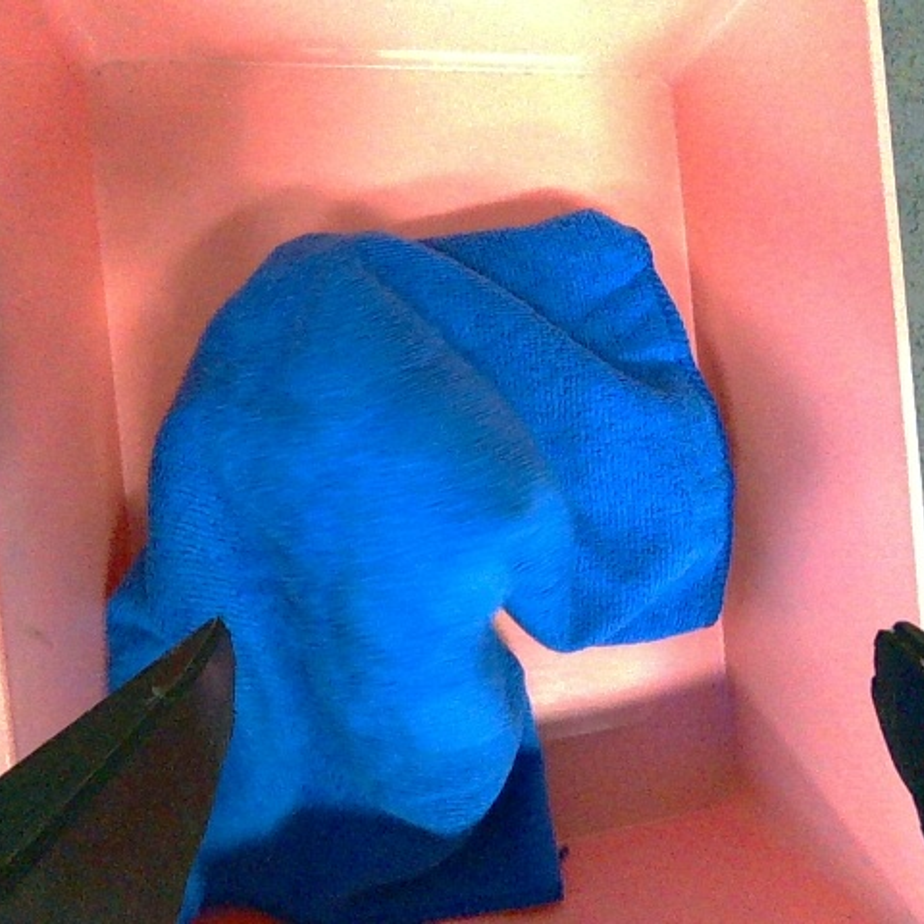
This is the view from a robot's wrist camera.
Splitting the image down the middle, would the right piece hold less or more of the bin located at (128, 149) than the left piece?

less

If the photo were flipped horizontally, which side would the bin located at (128, 149) be on, left or right?

right

